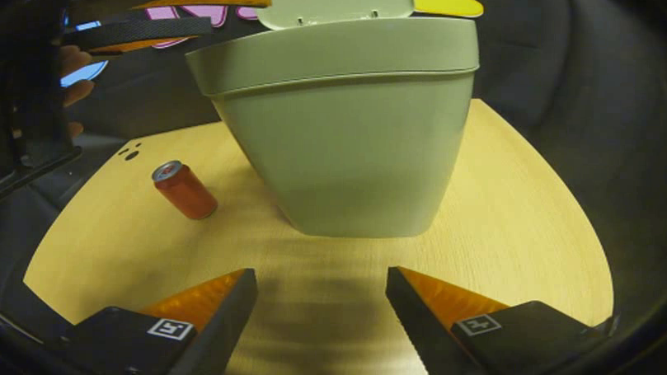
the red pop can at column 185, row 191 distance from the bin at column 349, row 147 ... 261mm
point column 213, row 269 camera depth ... 283mm
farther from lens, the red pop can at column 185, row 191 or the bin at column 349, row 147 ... the red pop can
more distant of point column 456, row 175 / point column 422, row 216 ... point column 456, row 175
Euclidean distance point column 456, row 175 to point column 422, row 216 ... 148mm
